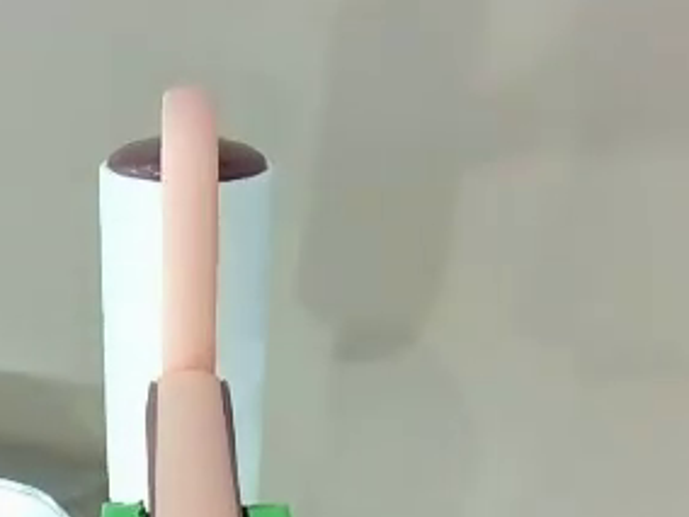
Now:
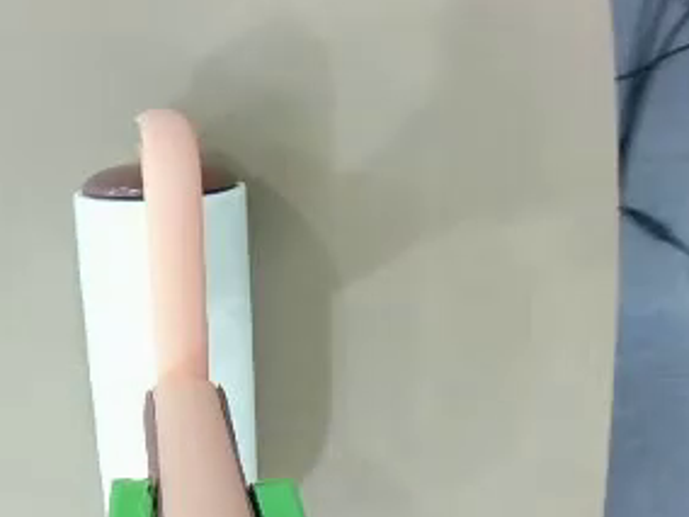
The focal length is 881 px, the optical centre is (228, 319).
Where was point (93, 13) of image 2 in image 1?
out of view
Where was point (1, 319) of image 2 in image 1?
out of view
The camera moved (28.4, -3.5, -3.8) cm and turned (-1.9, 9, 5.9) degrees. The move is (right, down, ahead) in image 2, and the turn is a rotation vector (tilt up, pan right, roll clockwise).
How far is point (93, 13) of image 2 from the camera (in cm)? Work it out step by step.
Match in image 1: out of view, so can't triangulate
Depth by eye ≈ 24.7 cm
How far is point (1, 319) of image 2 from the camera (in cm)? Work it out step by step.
Match in image 1: out of view, so can't triangulate
Depth by eye ≈ 28.5 cm
